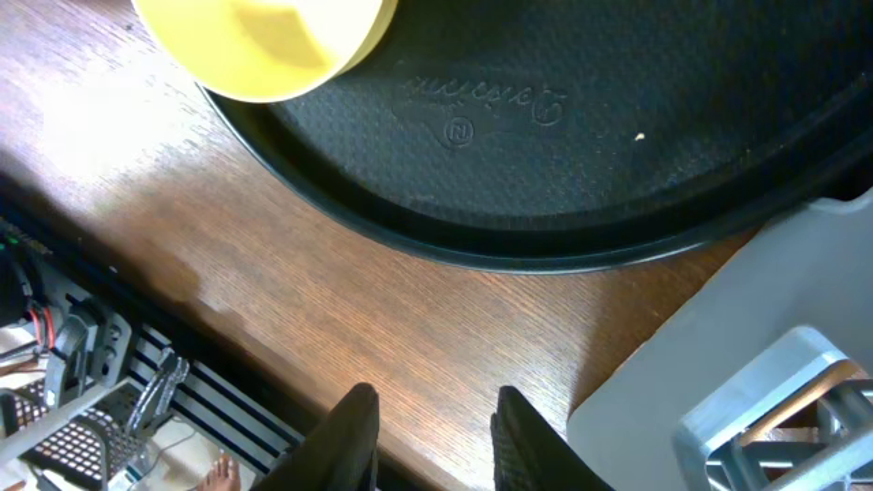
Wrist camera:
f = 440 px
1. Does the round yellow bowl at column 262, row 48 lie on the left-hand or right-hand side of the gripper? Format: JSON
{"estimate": "left"}
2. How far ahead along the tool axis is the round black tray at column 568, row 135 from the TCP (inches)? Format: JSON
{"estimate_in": 5.1}
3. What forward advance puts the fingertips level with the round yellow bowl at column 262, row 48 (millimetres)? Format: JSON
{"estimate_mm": 162}
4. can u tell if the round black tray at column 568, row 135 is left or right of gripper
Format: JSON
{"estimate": "right"}
